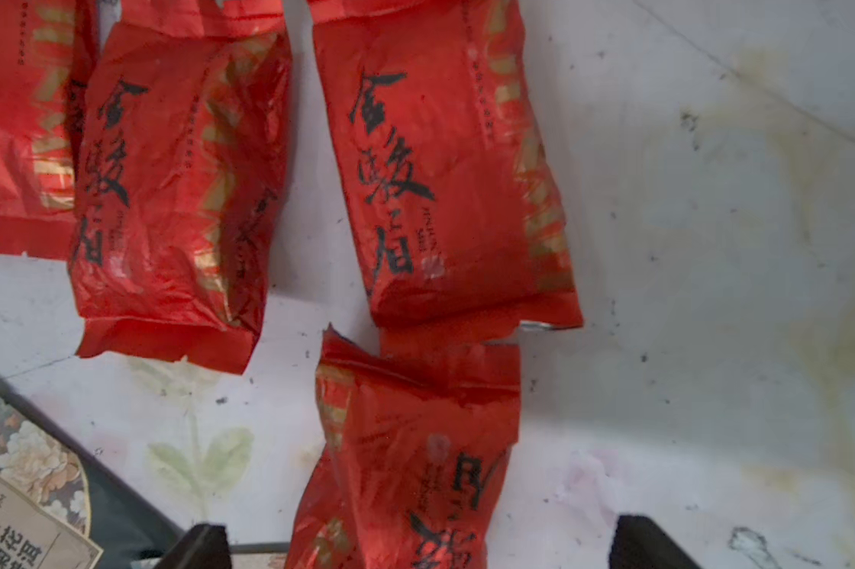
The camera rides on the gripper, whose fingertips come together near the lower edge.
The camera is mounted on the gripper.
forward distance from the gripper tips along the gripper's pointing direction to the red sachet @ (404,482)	2.9 cm
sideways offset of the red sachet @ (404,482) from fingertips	Left: 0.4 cm
